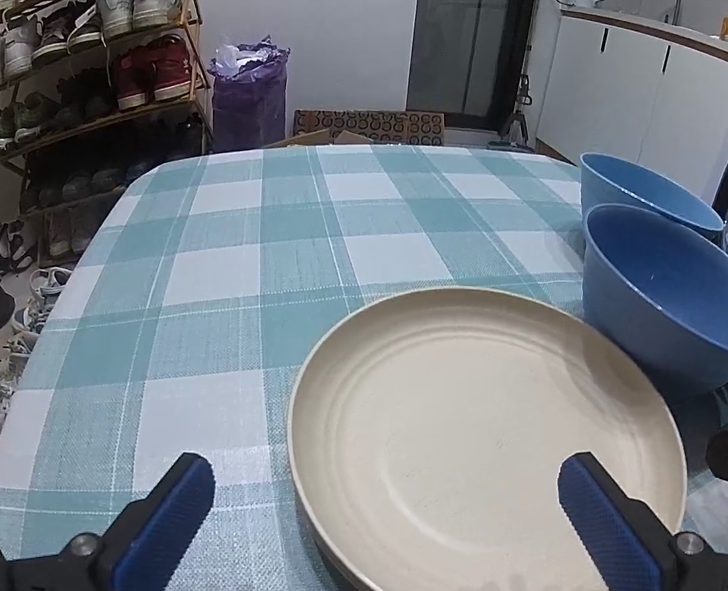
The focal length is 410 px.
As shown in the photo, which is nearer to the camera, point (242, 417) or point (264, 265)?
point (242, 417)

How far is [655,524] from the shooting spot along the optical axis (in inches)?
2.42

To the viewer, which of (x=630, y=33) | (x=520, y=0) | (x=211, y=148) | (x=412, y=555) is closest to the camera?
(x=412, y=555)

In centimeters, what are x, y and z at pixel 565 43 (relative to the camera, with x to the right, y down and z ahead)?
(97.8, -130.8, 161.8)

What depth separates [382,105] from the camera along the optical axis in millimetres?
1260

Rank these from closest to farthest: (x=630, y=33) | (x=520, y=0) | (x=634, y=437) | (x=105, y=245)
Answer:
(x=634, y=437), (x=105, y=245), (x=630, y=33), (x=520, y=0)

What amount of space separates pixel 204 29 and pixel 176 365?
3.835ft

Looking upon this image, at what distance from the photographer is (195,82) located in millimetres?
930

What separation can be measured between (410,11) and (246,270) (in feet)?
3.832

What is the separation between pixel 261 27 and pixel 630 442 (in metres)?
1.294

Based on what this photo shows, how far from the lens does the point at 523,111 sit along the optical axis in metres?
1.921

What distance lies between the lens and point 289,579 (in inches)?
5.67

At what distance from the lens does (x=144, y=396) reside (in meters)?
0.216

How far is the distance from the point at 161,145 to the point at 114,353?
100.2 cm

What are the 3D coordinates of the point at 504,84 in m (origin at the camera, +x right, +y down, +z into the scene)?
(0.704, -1.109, 1.851)

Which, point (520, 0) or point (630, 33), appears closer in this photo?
point (630, 33)

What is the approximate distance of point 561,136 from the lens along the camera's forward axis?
1.809 m

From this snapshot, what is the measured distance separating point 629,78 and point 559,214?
1.445 m

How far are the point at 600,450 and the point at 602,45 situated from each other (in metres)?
1.941

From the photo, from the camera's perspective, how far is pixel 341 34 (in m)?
1.080

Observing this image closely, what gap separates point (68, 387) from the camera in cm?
21.3

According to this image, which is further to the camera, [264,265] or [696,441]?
[264,265]

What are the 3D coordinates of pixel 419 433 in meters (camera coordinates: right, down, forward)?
(0.027, 0.068, 0.194)
